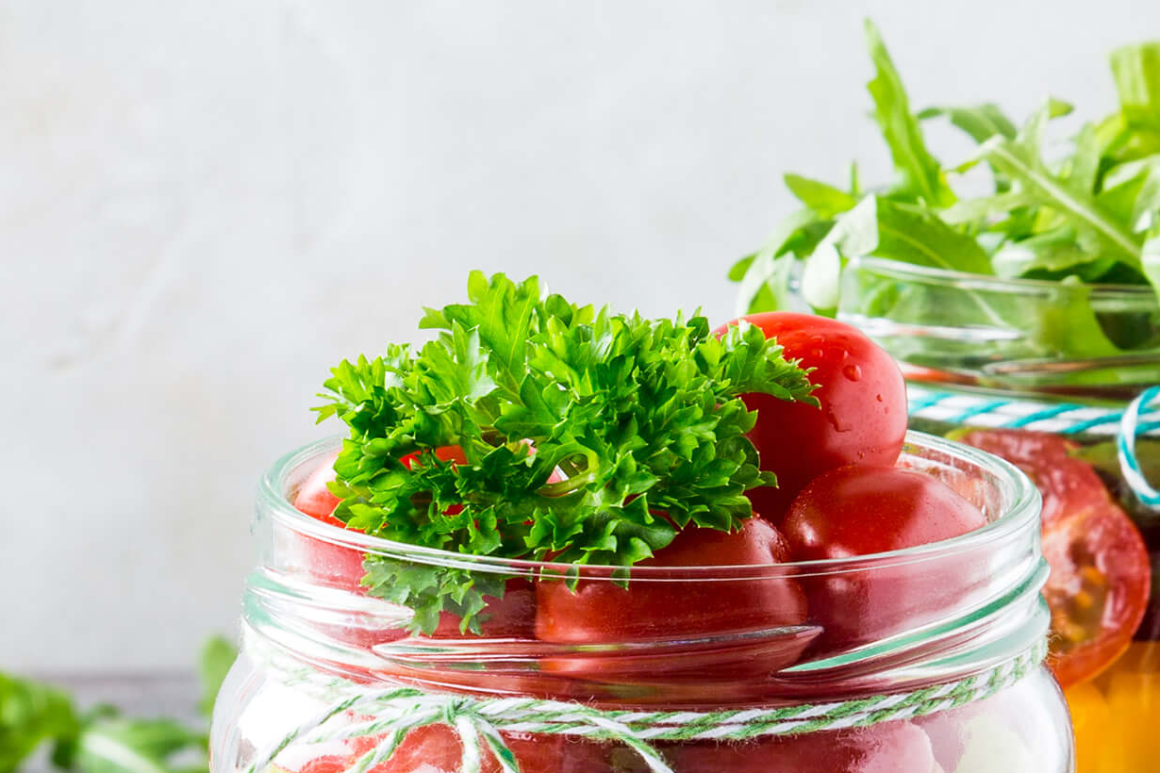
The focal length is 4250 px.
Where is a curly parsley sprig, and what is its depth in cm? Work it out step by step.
Pixel: (544, 435)
Opposite edges: (338, 473), (810, 386)
Span in the image = sqrt((810 - 338)^2 + (473 - 386)^2) = 480 px
Physical span: about 5.3 cm
Distance = focal length * physical span / span in the image = 4250 * 5.3 / 480 = 46.9 cm
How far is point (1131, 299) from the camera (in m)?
0.59
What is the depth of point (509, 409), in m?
0.47
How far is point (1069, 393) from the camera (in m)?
0.59
